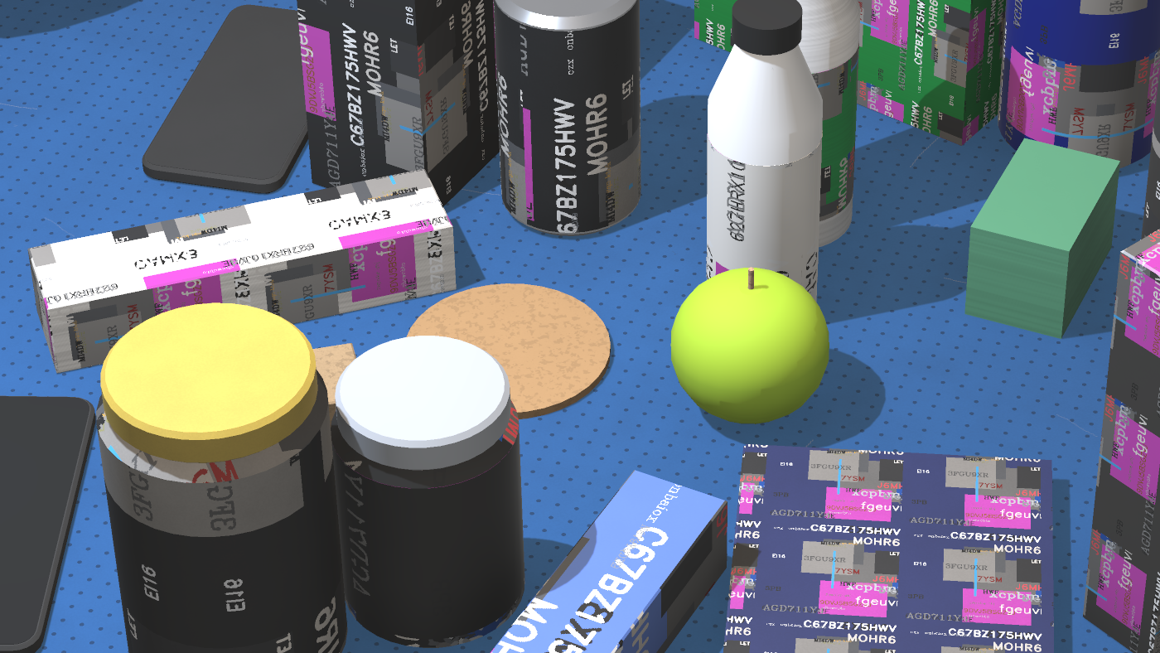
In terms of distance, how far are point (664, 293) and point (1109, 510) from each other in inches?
11.37

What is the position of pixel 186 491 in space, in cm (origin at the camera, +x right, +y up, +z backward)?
(-14.6, -6.1, -125.1)

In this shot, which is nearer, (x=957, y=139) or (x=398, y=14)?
(x=398, y=14)

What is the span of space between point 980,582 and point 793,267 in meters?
0.193

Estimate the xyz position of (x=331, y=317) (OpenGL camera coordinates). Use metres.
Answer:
(-0.113, 0.004, -1.527)

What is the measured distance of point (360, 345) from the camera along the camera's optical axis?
1511mm

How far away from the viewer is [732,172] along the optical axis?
1.461 meters

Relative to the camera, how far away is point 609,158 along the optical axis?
1.546 m

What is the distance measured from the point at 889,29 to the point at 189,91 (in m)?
0.345

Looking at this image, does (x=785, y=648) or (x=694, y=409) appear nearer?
(x=785, y=648)

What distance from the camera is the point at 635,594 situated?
1.324m

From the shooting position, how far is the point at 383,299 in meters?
1.530

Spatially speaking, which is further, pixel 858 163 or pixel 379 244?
pixel 858 163

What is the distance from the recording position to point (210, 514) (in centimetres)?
125.7

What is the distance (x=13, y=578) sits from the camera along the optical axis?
138.2 cm

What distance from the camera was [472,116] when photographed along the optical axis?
5.209 feet

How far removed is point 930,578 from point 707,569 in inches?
3.58
